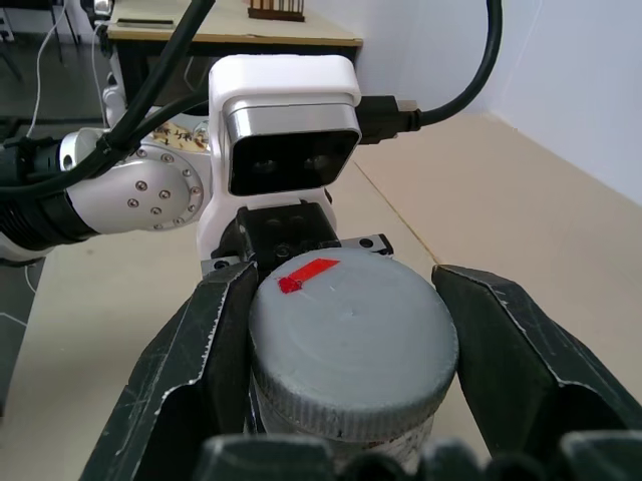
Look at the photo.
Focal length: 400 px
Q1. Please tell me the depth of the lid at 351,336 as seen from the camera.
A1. 3.2 inches

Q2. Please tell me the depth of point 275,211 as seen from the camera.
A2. 6.4 inches

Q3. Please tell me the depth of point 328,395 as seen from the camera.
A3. 2.8 inches

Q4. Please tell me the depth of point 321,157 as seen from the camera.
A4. 5.4 inches

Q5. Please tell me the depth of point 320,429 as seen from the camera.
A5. 2.8 inches

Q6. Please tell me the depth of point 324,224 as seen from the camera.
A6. 6.4 inches

